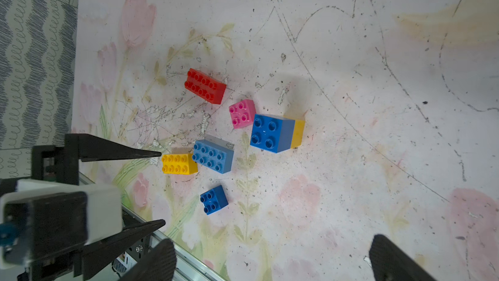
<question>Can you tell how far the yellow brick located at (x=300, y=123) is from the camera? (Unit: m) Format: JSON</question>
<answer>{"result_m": 0.251}</answer>
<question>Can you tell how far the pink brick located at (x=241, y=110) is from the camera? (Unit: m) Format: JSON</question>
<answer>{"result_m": 0.284}</answer>
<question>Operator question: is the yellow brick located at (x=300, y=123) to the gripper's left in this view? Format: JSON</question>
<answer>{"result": false}</answer>
